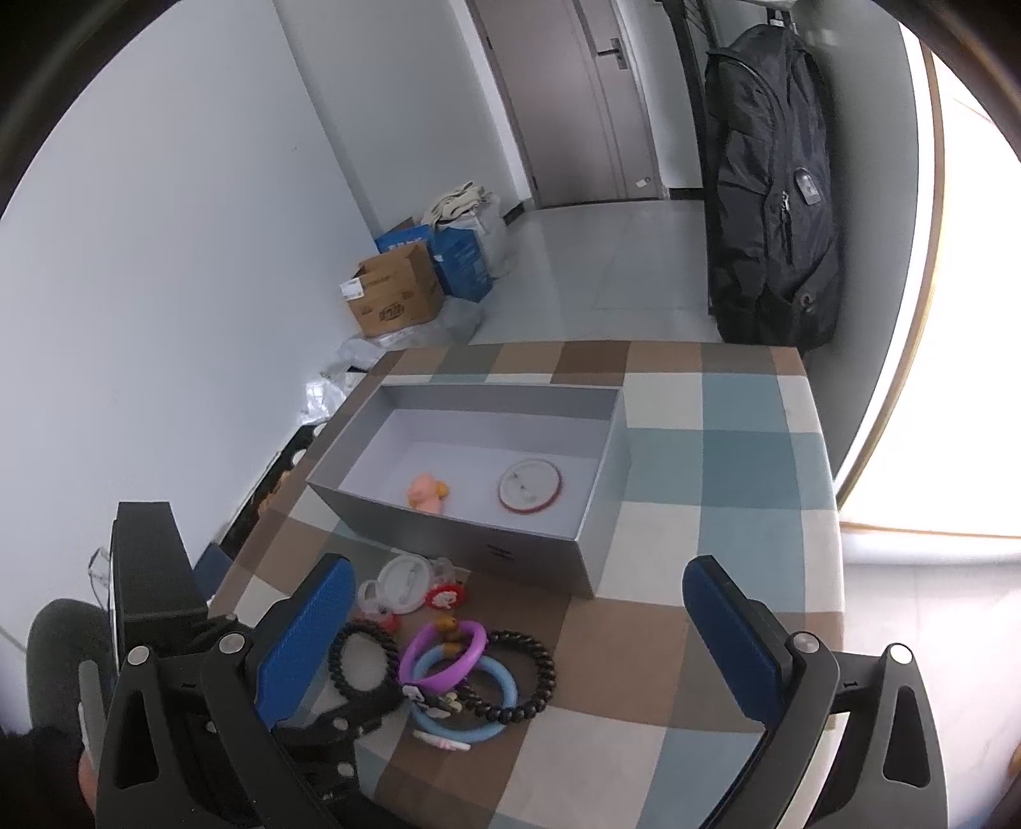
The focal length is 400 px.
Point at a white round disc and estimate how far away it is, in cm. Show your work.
Pixel: (529, 484)
Edge pixels: (499, 485), (561, 485)
Apparent size = 561 - 499 = 62 px
Real size ≈ 4.2 cm
Depth = focal length * real size / apparent size = 400 * 4.2 / 62 = 27.1 cm
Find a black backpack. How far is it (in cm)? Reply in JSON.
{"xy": [771, 228], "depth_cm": 31.4}
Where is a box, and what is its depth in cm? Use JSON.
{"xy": [395, 292], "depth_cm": 109.4}
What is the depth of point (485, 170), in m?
1.844
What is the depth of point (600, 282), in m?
1.334
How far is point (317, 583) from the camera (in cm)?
8.4
